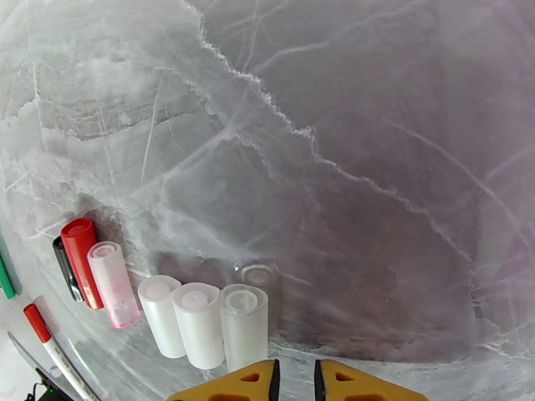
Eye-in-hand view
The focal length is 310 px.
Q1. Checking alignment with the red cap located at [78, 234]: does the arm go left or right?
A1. left

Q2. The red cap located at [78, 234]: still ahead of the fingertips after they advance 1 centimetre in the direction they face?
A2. yes

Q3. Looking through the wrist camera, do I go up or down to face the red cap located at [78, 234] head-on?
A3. up

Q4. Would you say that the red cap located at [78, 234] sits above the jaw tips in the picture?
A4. yes

